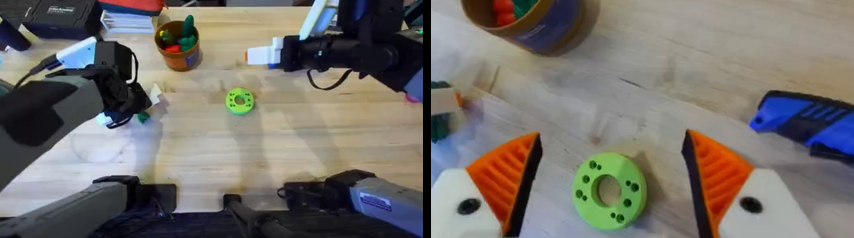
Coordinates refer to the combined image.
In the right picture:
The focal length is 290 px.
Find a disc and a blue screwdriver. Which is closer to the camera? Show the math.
Disc: at (609, 191), depth ≈ 35.1 cm
Blue screwdriver: at (807, 123), depth ≈ 25.4 cm
Depths: 25.4 < 35.1
Closer: blue screwdriver
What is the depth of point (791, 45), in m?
0.311
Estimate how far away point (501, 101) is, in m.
0.443
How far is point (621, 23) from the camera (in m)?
0.392
